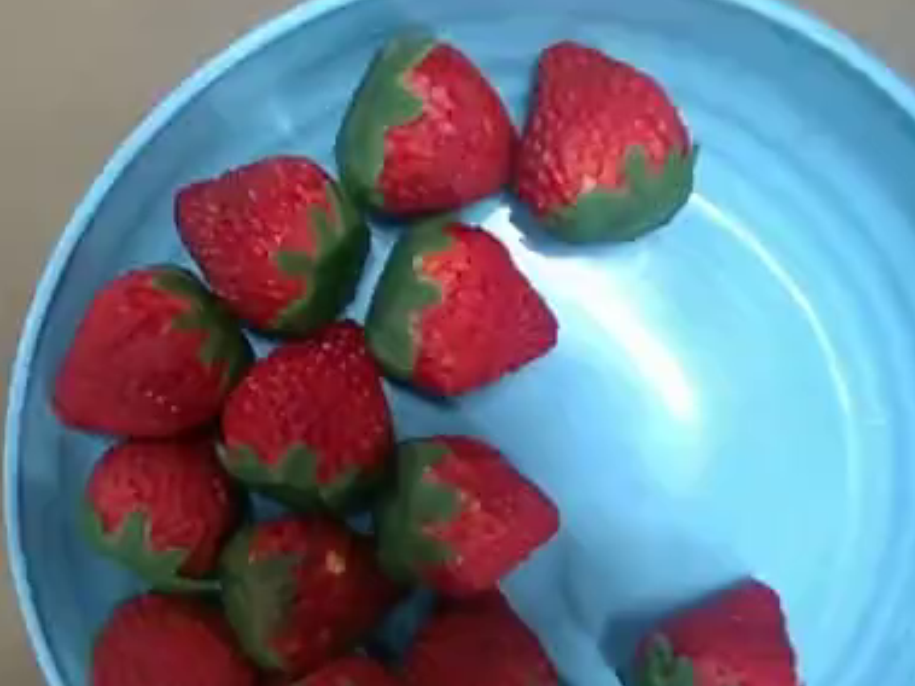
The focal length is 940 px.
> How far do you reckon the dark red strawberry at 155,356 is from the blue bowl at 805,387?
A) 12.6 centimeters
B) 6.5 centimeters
A
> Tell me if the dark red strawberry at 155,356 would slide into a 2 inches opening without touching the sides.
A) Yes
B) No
A
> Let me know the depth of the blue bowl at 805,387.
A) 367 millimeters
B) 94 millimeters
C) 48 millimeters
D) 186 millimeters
D
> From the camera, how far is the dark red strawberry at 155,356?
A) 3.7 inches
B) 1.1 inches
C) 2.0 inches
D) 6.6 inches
D
